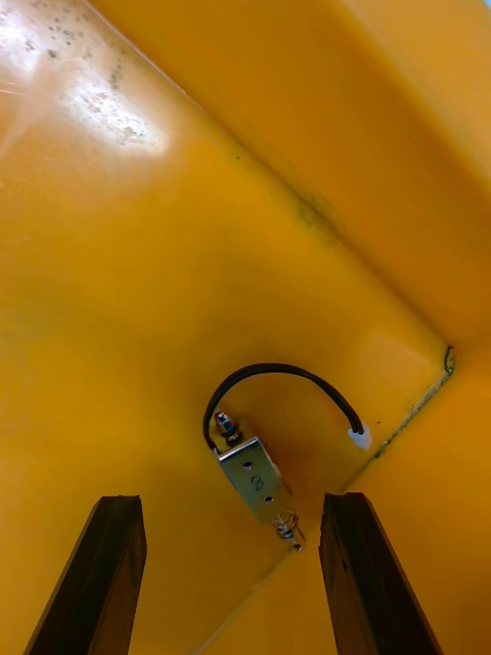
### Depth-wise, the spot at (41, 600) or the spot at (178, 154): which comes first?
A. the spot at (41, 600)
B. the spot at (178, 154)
B.

